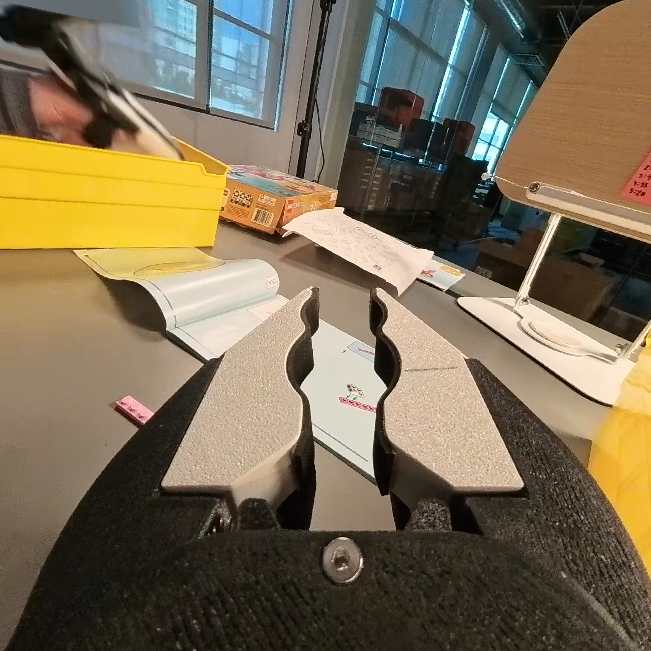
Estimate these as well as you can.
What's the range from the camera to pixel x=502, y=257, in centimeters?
279 centimeters
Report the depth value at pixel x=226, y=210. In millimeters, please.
549 millimeters
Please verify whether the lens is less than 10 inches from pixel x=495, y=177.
No
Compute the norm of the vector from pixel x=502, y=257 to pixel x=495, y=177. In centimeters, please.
269 centimeters
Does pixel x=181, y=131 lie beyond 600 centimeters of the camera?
No
